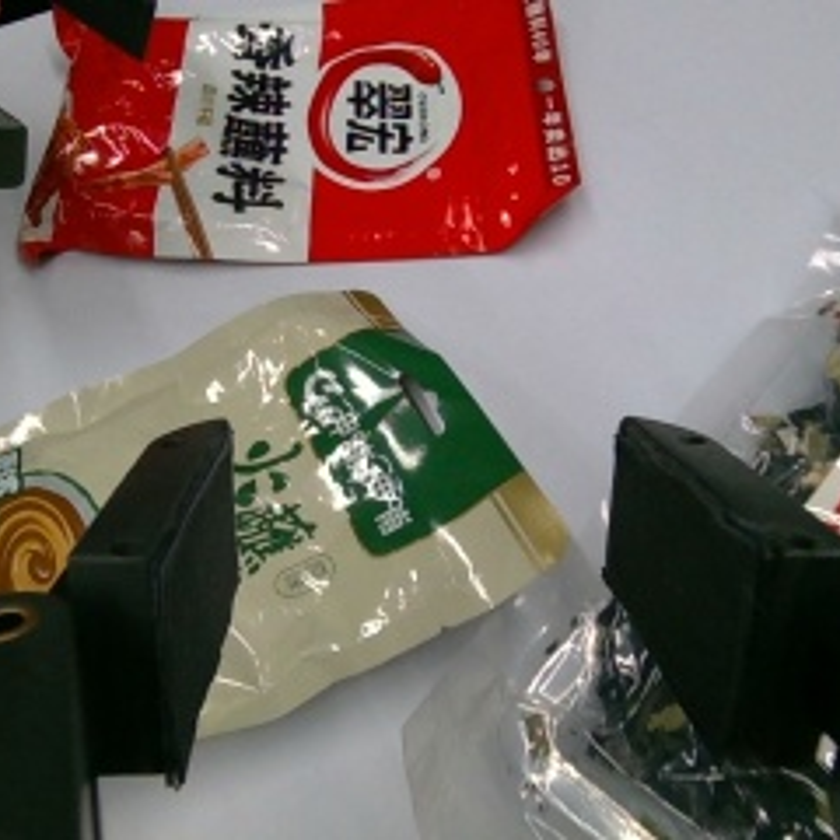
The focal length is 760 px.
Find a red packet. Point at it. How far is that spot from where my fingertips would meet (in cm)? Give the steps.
Where the fingertips would meet: pixel (419, 464), depth ≈ 11.2 cm
Red packet: pixel (327, 131), depth ≈ 31.3 cm
Ahead = object depth − fingertip depth = 31.3 − 11.2 = 20.1 cm
Right of the fingertips ≈ -2.2 cm
Down from the fingertips ≈ -12.6 cm
Total distance = √(ahead² + right² + down²) = √(20.1² + (-2.2)² + (-12.6)²) = 23.8 cm
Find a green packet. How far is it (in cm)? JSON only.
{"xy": [400, 523], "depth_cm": 21.0}
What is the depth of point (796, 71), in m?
0.309
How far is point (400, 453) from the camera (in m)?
0.221
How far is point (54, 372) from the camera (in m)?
0.266
